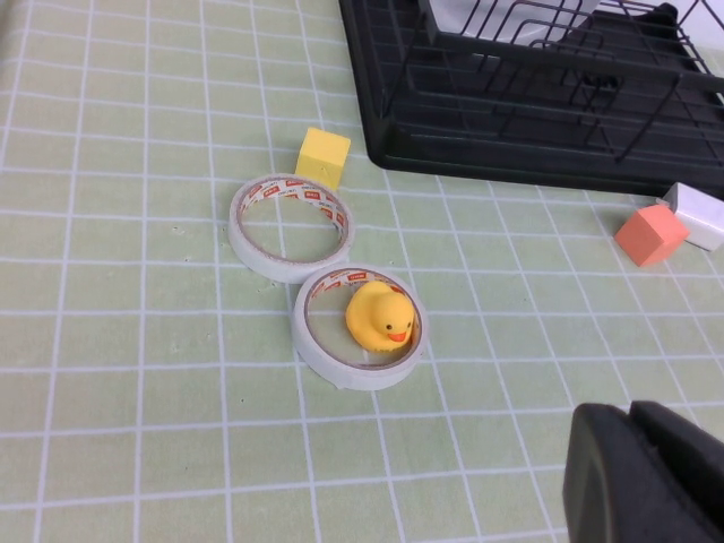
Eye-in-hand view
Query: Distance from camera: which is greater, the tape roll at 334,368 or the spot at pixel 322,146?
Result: I think the spot at pixel 322,146.
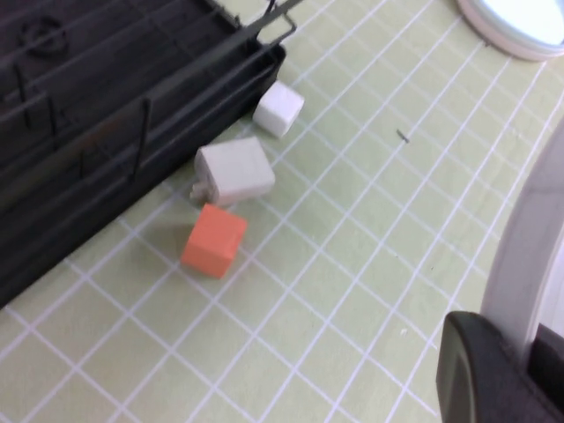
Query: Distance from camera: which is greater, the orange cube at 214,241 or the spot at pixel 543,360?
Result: I think the orange cube at 214,241.
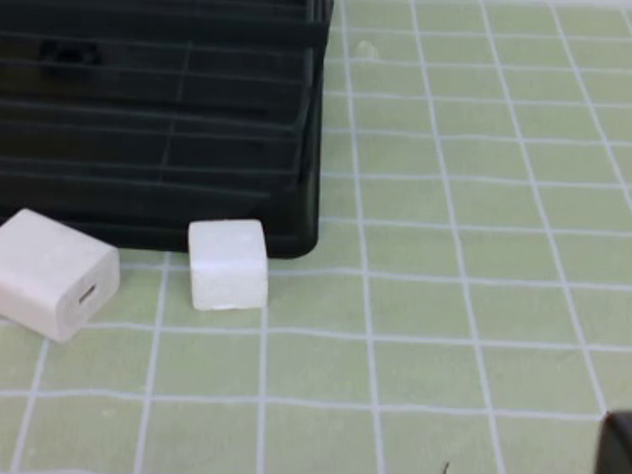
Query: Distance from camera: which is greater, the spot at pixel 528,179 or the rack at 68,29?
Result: I think the spot at pixel 528,179.
